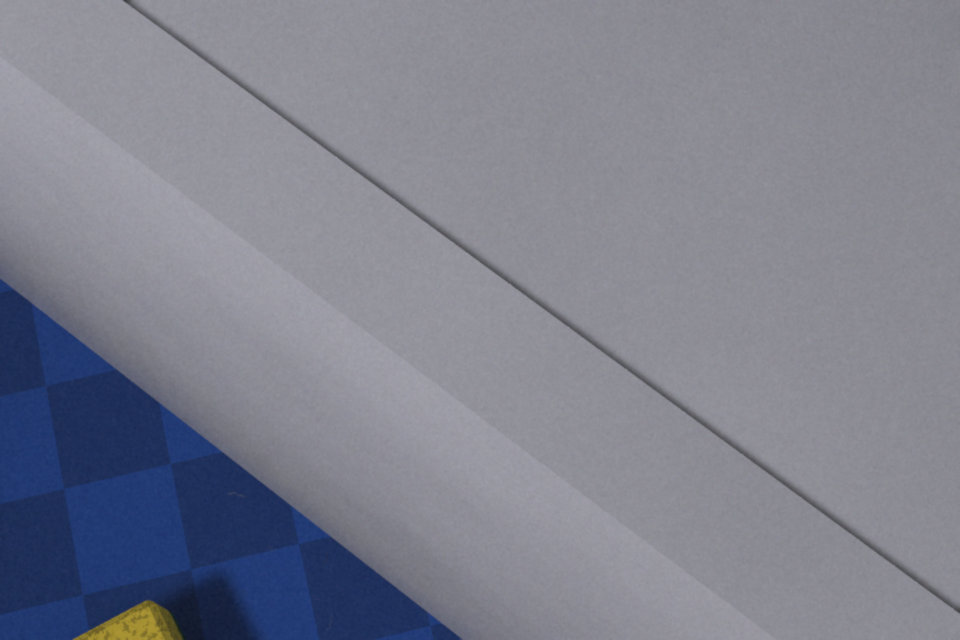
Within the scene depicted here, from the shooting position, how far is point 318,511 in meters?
0.489

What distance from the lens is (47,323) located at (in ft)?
1.840

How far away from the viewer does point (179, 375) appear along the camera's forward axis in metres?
0.421

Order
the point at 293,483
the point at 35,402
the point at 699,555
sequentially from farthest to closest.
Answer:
the point at 35,402
the point at 293,483
the point at 699,555

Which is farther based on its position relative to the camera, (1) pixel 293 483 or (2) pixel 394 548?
(1) pixel 293 483

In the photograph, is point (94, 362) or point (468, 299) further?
point (94, 362)

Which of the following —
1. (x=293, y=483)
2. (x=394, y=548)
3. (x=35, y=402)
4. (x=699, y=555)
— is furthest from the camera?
(x=35, y=402)

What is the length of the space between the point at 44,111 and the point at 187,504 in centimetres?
33.1

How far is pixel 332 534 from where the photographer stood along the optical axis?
20.83 inches

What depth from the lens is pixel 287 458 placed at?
1.357 feet

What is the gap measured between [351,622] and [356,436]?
0.834 feet

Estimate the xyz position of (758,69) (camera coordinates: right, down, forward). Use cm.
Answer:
(3.3, -3.0, 21.2)

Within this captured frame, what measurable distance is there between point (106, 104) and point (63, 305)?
0.915ft

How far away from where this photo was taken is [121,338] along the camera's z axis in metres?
0.444

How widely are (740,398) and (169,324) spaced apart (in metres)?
0.164

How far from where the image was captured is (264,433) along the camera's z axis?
399 millimetres

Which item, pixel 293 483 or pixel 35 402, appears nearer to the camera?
pixel 293 483

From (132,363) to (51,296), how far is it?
2.8 cm

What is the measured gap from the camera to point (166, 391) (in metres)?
0.493

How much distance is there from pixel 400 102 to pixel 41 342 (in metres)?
0.372

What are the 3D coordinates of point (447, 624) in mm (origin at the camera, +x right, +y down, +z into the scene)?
(-9, 89, 523)

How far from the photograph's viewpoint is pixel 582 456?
199mm

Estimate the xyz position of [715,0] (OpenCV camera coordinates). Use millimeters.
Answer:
(28, -38, 214)
